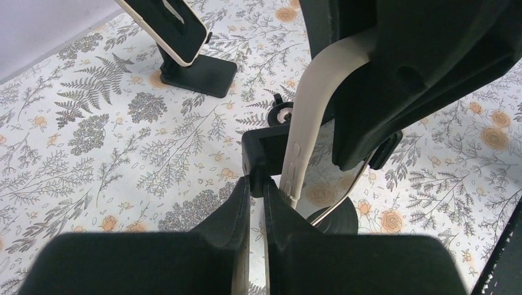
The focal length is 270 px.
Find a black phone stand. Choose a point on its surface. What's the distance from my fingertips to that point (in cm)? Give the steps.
Where the fingertips would meet: pixel (258, 183), depth ≈ 14.9 cm
Black phone stand: pixel (205, 78), depth ≈ 43.2 cm
Forward = object depth − fingertip depth = 43.2 − 14.9 = 28.3 cm
Right of the fingertips ≈ -9.0 cm
Down from the fingertips ≈ -13.6 cm
Distance = √(forward² + right² + down²) = √(28.3² + (-9.0)² + (-13.6)²) = 32.7 cm
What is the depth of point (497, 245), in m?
0.337
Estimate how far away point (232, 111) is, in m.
0.413
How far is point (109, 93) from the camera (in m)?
0.425
